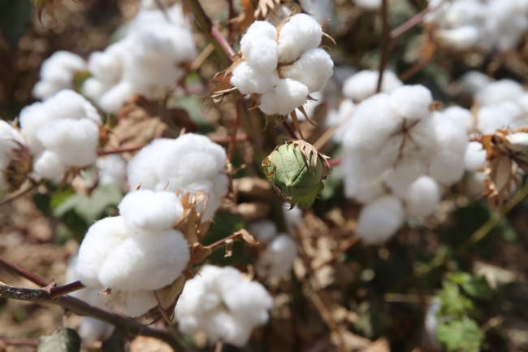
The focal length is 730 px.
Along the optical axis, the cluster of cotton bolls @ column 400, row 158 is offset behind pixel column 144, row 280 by 86 mm.
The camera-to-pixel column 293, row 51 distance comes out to 354 mm.
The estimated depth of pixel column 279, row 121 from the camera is 355 mm.
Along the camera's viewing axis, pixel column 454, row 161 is 417 mm out.
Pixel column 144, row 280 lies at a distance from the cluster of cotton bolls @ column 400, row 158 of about 172 mm.
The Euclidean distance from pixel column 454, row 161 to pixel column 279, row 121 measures 120 mm.
